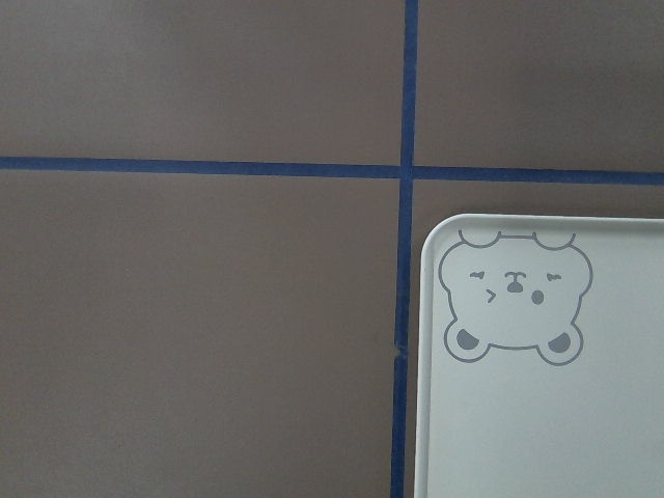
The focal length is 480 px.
Operator: Can you measure the surface at column 621, row 332 to the surface at column 554, row 396 in cm? Leave out the unit.
Robot: 6.9
Operator: If I'm looking through this camera, how far away is the surface at column 648, row 201 in cm? Leave out the unit.
Robot: 35.8
Operator: Now find how far the surface at column 228, row 233 is from the surface at column 648, row 201. Measure in cm. Leave out the unit.
Robot: 31.7
Operator: The surface at column 489, row 172 from the surface at column 84, row 196, distance in cm? Leave out the unit.
Robot: 31.3
